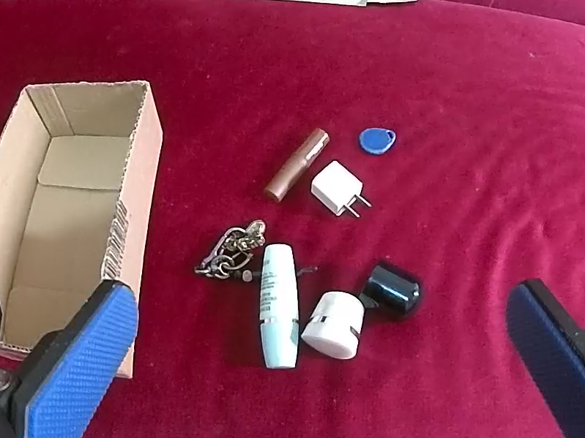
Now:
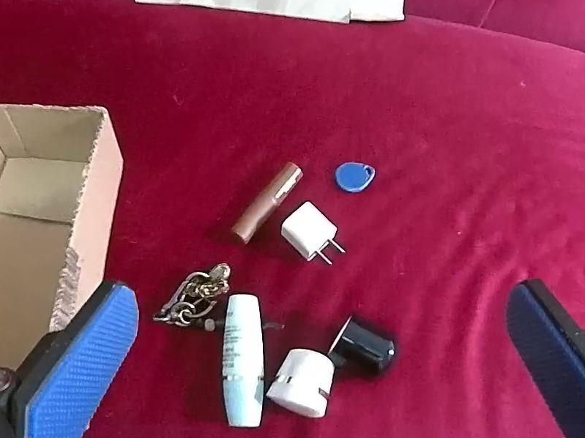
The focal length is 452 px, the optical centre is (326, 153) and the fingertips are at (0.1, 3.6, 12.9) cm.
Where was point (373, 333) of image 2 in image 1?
[400, 276]
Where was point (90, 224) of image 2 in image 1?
[136, 185]
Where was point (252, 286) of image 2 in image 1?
[287, 237]
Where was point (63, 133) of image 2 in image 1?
[107, 110]
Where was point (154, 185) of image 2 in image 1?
[192, 153]
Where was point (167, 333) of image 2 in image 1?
[207, 285]
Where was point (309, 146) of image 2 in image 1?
[334, 113]
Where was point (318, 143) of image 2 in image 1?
[343, 111]
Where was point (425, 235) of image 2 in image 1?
[446, 190]
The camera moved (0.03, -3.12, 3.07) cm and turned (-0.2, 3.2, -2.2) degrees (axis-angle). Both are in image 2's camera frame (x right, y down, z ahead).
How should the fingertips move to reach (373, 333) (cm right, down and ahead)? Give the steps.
Same point in image 1: (400, 276)
Lens distortion: too large to triangulate
Depth by eye ~ 27.2 cm
Right of the camera ~ 3.0 cm
Down from the camera ~ 11.5 cm
From the fingertips = (right, down, depth) - fingertips = (3.0, 11.5, 27.2) - (0.1, 3.6, 12.9) = (2.9, 7.9, 14.3) cm
Between the fingers? no
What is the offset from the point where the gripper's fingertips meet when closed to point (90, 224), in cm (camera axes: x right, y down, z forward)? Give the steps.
Same point in image 1: (136, 185)
Lens distortion: too large to triangulate
Depth by eye ~ 26.1 cm
Right of the camera ~ -15.2 cm
Down from the camera ~ 4.6 cm
From the fingertips = (right, down, depth) - fingertips = (-15.2, 4.6, 26.1) - (0.1, 3.6, 12.9) = (-15.3, 1.0, 13.2) cm
Between the fingers? no
